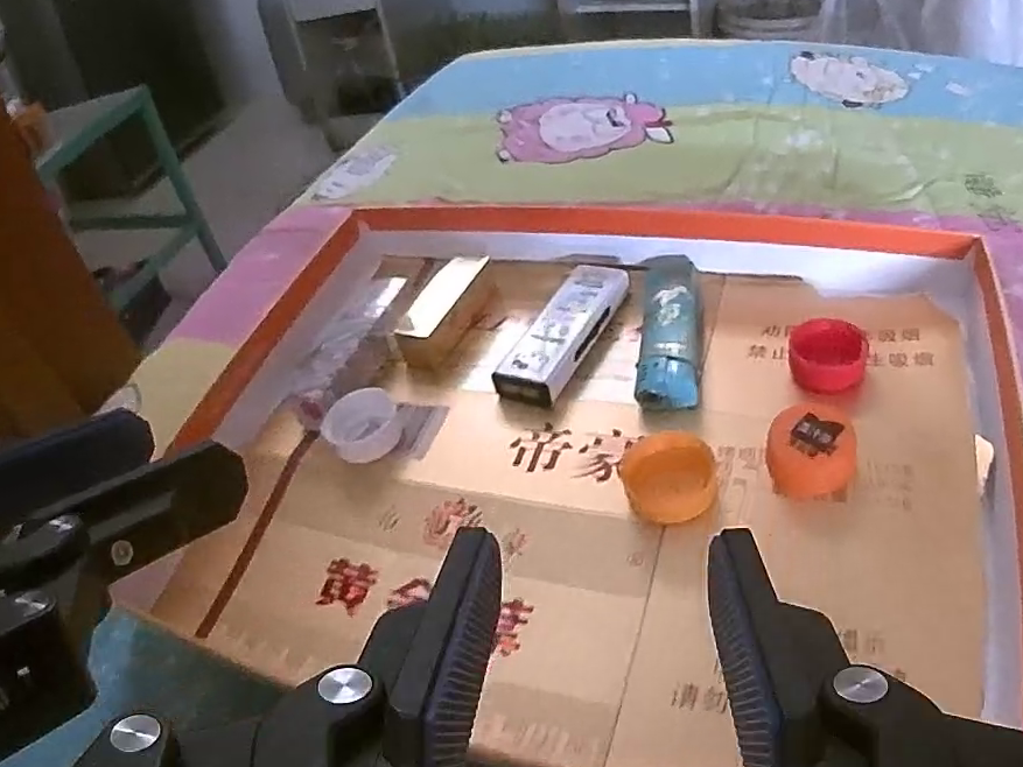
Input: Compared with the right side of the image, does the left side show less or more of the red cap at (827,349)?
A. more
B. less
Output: B. less
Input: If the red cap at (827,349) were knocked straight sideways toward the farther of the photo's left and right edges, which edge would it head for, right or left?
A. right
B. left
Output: B. left
